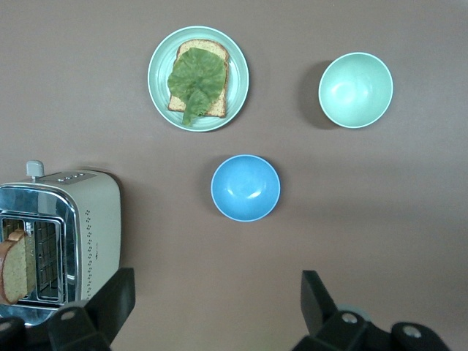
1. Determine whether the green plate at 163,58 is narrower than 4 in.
No
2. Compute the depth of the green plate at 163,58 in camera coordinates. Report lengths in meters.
0.564 m
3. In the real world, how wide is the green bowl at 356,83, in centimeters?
13.3 cm
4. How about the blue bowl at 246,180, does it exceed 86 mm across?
Yes
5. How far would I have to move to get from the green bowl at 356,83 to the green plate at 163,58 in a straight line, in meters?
0.387 m
